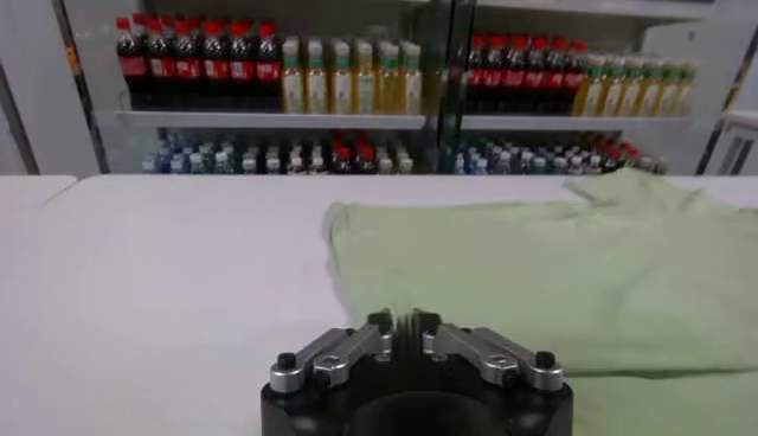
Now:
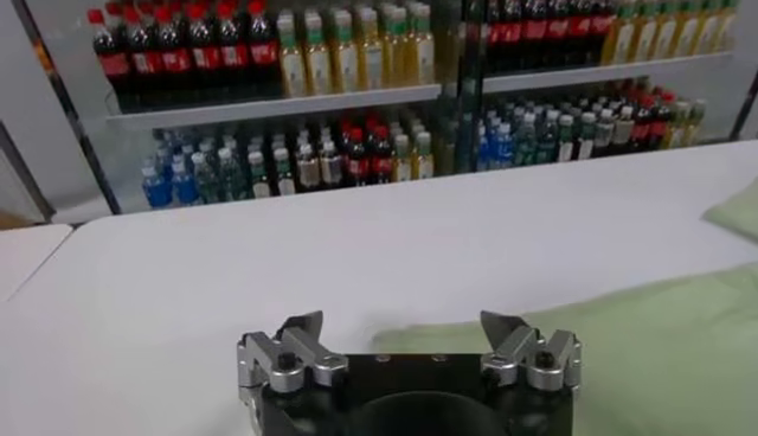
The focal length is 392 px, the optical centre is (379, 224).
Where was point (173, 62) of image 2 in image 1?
[185, 69]
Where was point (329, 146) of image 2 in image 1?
[319, 161]
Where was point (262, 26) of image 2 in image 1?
[269, 48]
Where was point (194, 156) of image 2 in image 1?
[193, 156]
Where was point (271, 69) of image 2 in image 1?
[273, 86]
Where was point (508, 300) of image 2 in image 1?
[416, 255]
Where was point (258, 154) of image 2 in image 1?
[252, 161]
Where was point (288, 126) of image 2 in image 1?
[283, 141]
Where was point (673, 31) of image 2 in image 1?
[637, 93]
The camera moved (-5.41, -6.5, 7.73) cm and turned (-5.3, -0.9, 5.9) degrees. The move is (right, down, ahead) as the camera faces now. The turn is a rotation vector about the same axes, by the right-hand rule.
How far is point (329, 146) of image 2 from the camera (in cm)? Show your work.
Match in image 1: (319, 161)
Lens distortion: small
Corrected for the turn = (319, 161) rotated by (5.3, 0.9, -5.9) degrees = (316, 130)
Shift in y = 130 - 146 = -16 px
Pixels from centre = 130 - 224 = -94 px
Depth = (focal length * move down - pixels from centre * move ahead) / shift = (392 * (-6.5) - (-94) * 7.73) / (-16) = (-2548 - (-726.62)) / (-16) = -1821.38 / (-16) = 113.8 cm
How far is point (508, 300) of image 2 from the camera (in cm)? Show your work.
Match in image 1: (416, 255)
Lens distortion: small
Corrected for the turn = (416, 255) rotated by (5.3, 0.9, -5.9) degrees = (423, 214)
Shift in y = 214 - 300 = -86 px
Pixels from centre = 214 - 224 = -10 px
Depth = (focal length * move down - pixels from centre * move ahead) / shift = (392 * (-6.5) - (-10) * 7.73) / (-86) = (-2548 - (-77.3)) / (-86) = -2470.7 / (-86) = 28.7 cm
